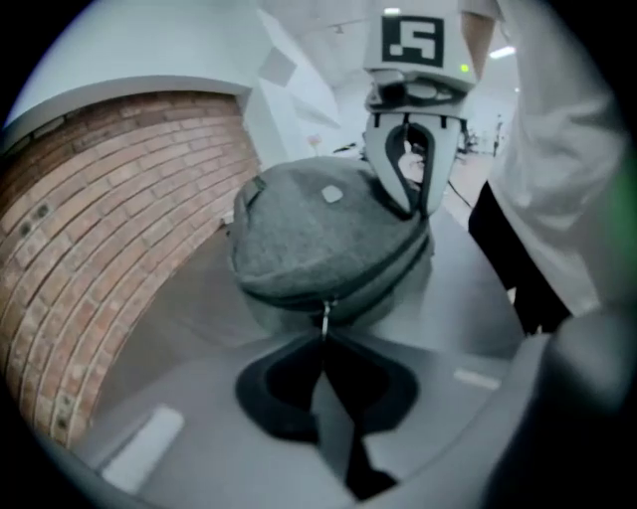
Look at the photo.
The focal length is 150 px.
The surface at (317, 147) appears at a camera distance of 1393 mm.
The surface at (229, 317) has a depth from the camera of 199 mm.
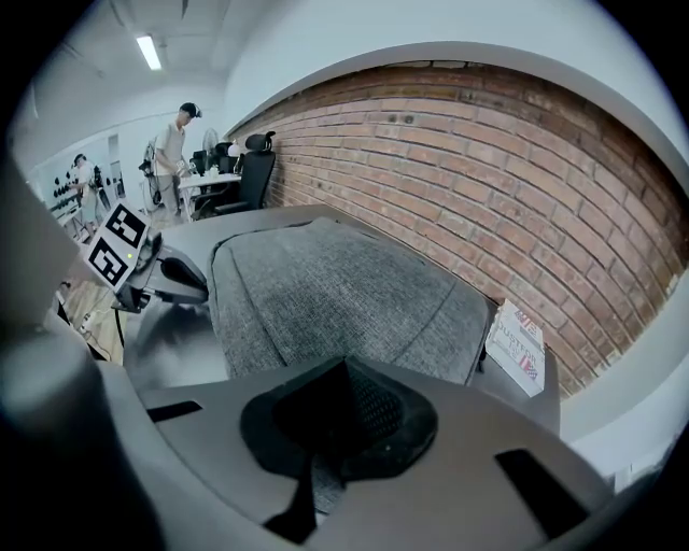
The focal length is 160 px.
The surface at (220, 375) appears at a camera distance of 161 mm.
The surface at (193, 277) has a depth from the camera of 205 mm.
